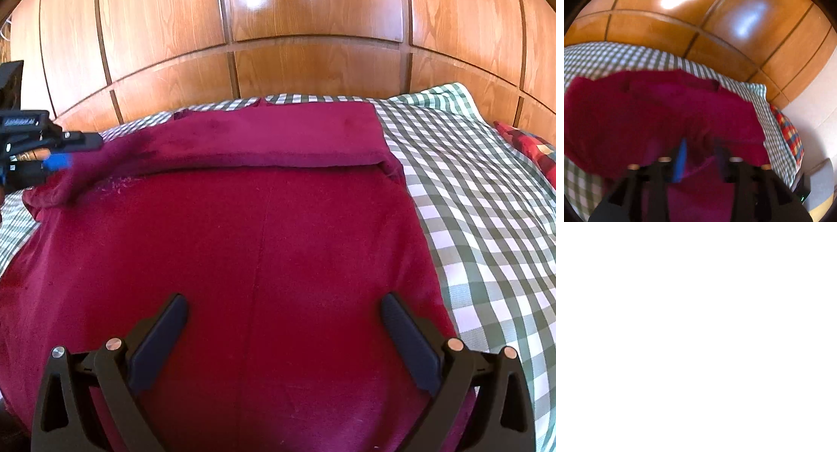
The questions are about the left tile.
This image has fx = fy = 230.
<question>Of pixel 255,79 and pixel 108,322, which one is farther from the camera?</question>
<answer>Pixel 255,79 sits farther back.</answer>
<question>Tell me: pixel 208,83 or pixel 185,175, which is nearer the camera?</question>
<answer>The nearer one is pixel 185,175.</answer>
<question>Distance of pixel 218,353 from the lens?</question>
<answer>Somewhere near 87 millimeters.</answer>
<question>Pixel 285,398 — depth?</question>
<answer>Its depth is about 73 millimeters.</answer>
